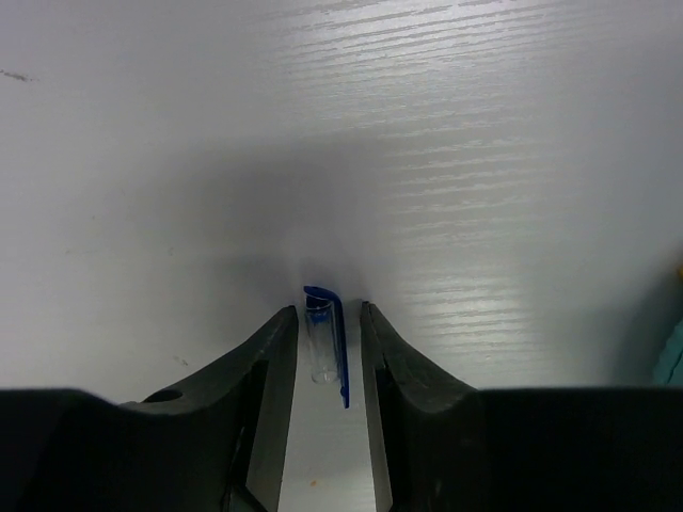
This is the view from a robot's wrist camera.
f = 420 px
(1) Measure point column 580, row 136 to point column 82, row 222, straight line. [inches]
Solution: 6.5
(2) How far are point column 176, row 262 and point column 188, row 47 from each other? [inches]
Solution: 2.7
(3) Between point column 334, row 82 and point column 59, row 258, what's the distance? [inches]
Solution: 4.4
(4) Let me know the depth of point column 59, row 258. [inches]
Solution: 5.7
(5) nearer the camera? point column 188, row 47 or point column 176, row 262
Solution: point column 188, row 47
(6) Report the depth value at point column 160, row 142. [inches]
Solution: 5.2
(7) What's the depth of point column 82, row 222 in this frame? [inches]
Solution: 5.5
